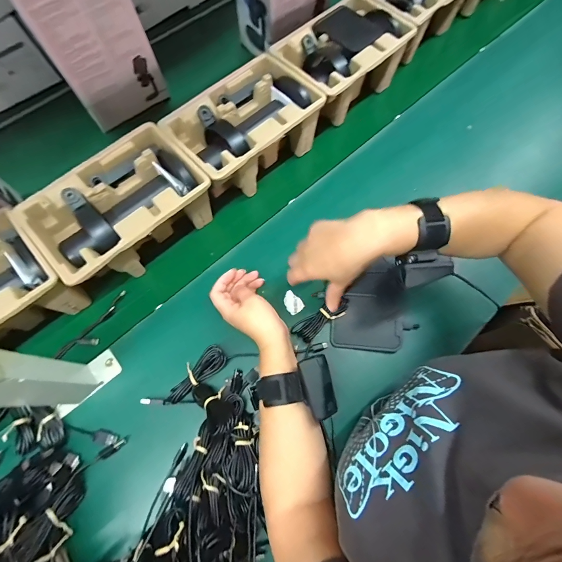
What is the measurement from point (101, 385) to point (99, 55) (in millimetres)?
511

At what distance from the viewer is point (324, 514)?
1.035 ft

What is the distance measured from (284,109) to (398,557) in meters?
0.53

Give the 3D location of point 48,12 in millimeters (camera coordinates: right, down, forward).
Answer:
(-319, -367, 425)

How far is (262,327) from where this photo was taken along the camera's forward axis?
391 millimetres

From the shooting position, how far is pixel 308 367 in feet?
1.19

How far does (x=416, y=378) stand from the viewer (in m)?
0.32

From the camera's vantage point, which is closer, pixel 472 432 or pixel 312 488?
pixel 472 432

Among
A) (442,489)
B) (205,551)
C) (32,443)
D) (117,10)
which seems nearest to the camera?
(442,489)

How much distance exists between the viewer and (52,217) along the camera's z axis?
43.4 cm

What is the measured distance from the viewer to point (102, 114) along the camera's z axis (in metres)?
0.56

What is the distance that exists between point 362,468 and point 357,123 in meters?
0.61

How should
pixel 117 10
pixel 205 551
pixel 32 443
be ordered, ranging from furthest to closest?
pixel 117 10, pixel 32 443, pixel 205 551

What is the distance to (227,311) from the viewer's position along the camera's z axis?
0.41 m

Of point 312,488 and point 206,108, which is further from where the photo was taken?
point 206,108

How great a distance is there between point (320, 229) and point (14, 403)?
1.215 feet

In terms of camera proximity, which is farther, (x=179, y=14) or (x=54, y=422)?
(x=179, y=14)

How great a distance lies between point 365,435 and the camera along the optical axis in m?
0.31

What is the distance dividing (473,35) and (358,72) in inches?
21.73

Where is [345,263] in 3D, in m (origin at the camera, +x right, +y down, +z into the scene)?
(0.072, -0.020, 0.346)

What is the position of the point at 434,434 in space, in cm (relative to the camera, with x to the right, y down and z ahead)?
(12.6, 12.6, 25.5)

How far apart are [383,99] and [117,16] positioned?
1.628ft

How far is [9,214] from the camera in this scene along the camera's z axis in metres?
0.41
